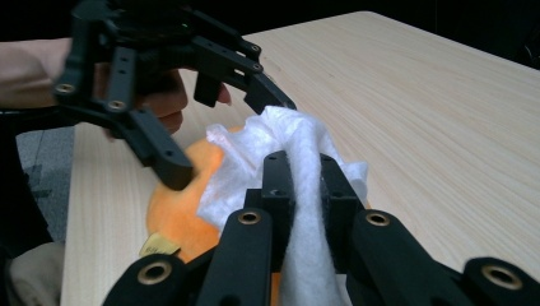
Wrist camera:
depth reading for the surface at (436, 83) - 37.8 centimetres
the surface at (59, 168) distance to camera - 123.8 centimetres
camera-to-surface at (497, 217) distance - 21.8 centimetres
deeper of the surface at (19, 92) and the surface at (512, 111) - The surface at (512, 111)
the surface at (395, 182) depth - 24.9 centimetres
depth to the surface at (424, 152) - 27.7 centimetres
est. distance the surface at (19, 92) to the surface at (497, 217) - 40.7 centimetres
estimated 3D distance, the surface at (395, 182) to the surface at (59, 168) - 145.3 centimetres
